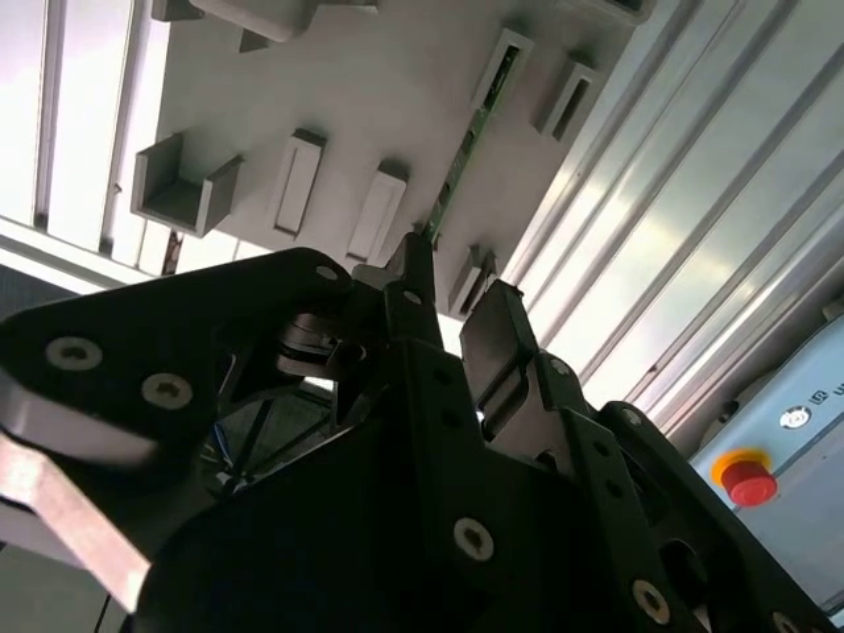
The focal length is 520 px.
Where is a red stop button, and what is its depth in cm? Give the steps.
Position in the image: (748, 482)
Edge pixels: (738, 462), (760, 502)
Size in pixels = sqrt((760 - 738)**2 + (502 - 462)**2) = 46 px
Real size ~ 2.8 cm
Depth = focal length * real size / size in pixels = 520 * 2.8 / 46 = 31.7 cm
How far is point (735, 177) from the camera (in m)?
0.281
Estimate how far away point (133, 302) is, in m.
0.080
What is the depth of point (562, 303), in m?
0.330
